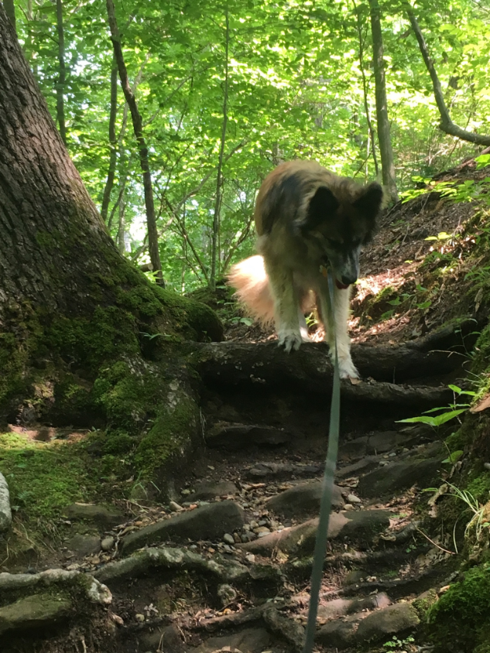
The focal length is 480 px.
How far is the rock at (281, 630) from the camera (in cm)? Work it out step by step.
Endpoints: (264, 610), (303, 643)
Actual size ~ 20.7 cm
Apparent size = sqrt((303 - 264)**2 + (643 - 610)**2) = 51 px
Depth = focal length * actual size / apparent size = 480 * 20.7 / 51 = 194.8 cm
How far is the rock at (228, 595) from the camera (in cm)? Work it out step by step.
Endpoints: (224, 583), (224, 607)
Actual size ~ 10.8 cm
Apparent size = 607 - 583 = 24 px
Depth = focal length * actual size / apparent size = 480 * 10.8 / 24 = 216.0 cm
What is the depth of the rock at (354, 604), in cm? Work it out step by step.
Endpoints: (318, 612), (389, 597)
Actual size ~ 30.6 cm
Apparent size = sqrt((389 - 318)**2 + (612 - 597)**2) = 73 px
Depth = focal length * actual size / apparent size = 480 * 30.6 / 73 = 201.2 cm
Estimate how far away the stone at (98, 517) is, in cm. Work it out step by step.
Endpoints: (65, 508), (123, 522)
Actual size ~ 33.5 cm
Apparent size = sqrt((123 - 65)**2 + (522 - 508)**2) = 60 px
Depth = focal length * actual size / apparent size = 480 * 33.5 / 60 = 268.0 cm
